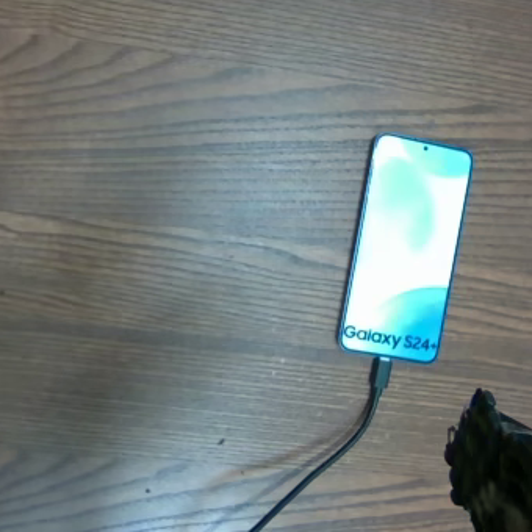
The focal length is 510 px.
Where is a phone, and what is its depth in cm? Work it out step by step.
Position in the image: (418, 169)
Endpoints: (387, 355), (425, 141)
Size in pixels = √((425 - 387)² + (355 - 141)²) = 217 px
Physical size ≈ 15.6 cm
Distance from the camera = focal length × physical size / size in pixels = 510 × 15.6 / 217 = 36.7 cm
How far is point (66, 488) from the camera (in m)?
0.351
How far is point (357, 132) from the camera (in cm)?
36.7
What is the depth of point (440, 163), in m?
0.365
